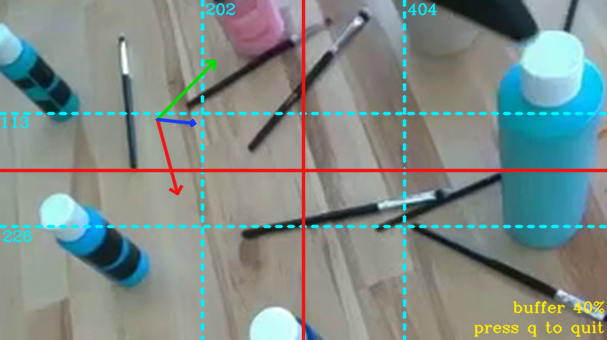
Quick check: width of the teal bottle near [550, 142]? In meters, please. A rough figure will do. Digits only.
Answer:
0.05
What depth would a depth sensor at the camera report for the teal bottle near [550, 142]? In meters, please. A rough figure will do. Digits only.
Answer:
0.32
